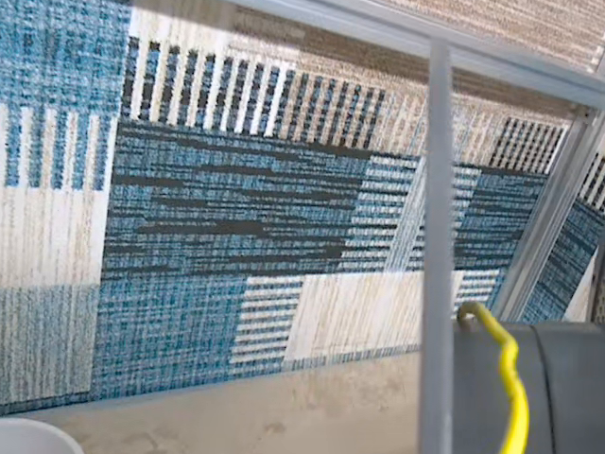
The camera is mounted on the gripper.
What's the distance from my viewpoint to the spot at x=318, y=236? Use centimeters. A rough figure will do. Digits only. 71
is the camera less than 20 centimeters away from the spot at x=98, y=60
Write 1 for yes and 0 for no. 0
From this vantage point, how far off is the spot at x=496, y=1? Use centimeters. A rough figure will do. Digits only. 66
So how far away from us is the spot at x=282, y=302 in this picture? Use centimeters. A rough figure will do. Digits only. 73
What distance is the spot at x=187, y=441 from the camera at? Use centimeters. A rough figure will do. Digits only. 62
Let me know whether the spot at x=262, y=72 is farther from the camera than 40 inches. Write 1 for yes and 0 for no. 0
